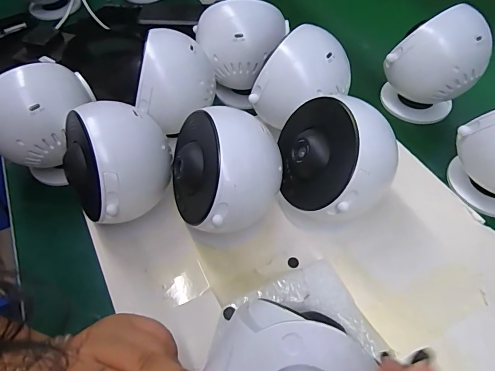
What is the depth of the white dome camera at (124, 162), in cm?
32.6
